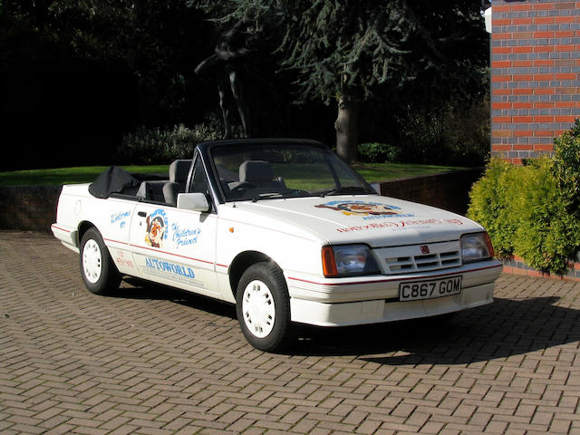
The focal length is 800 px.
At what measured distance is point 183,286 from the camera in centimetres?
724

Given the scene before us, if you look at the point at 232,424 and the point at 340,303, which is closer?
the point at 232,424

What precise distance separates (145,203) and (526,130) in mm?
5835

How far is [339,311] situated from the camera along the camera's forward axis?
5773 millimetres

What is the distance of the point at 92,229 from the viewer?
8.60 metres

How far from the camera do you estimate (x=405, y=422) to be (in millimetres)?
4734

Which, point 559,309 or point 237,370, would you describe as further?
point 559,309

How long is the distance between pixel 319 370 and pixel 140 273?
2.68 m

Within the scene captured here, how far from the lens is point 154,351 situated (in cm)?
646

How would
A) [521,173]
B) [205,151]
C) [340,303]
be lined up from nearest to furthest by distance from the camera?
1. [340,303]
2. [205,151]
3. [521,173]

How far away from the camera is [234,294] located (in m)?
6.64

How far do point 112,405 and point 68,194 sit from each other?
4.52 metres

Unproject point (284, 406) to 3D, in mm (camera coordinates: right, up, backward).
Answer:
(-37, -1199, -5066)

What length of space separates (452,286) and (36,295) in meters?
4.79

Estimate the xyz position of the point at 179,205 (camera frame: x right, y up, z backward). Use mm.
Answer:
(-931, 103, -6750)

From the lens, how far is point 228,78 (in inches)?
947

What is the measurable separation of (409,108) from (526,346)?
91.8 ft

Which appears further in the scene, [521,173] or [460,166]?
[460,166]

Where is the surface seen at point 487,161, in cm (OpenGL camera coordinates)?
(291, 82, -1179)

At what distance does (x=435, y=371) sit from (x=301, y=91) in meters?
16.5

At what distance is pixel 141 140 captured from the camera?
84.9 feet

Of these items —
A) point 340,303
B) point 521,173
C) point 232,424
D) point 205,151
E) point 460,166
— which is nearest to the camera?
point 232,424

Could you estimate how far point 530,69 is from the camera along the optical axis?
36.3ft
